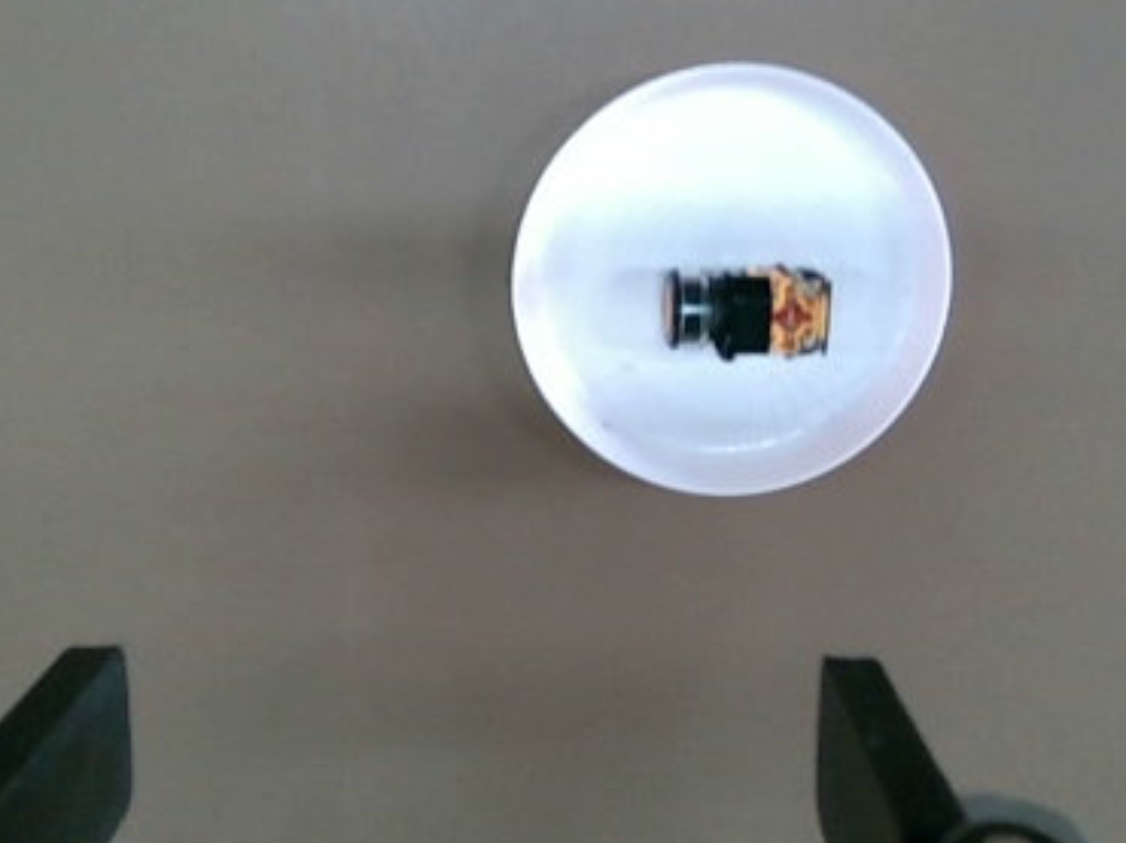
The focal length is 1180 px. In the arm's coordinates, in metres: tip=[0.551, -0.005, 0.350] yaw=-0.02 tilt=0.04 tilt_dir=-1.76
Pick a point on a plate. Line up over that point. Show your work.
Plate: at (741, 375)
Where the gripper would land: (533, 275)
Offset right in the picture: about 0.090 m
Offset up in the picture: about -0.046 m
Picture right, in the arm's axes = (cos(yaw), sin(yaw)) = (cos(-0.02), sin(-0.02)) = (1.000, -0.020)
Picture up, in the arm's axes = (-sin(yaw), cos(yaw)) = (0.020, 1.000)
Move = offset right * picture right + offset up * picture up = 0.090 * (1.000, -0.020) + (-0.046) * (0.020, 1.000) = (0.089, -0.048) m
Goal = tip + move = (0.551, -0.005) + (0.089, -0.048) = (0.640, -0.053) m
Length of the move = sqrt(0.089^2 + (-0.048)^2) = 0.101 m
Lined up before the move (within 0.02 m)? 0.101 >= 0.02, so no
